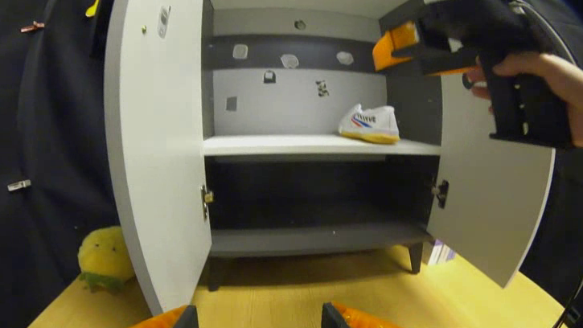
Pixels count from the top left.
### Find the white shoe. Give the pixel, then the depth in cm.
(370, 124), 46 centimeters

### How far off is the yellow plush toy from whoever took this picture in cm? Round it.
40 centimeters

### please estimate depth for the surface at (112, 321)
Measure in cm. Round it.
30 centimeters

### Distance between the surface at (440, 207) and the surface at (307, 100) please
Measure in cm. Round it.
45 centimeters

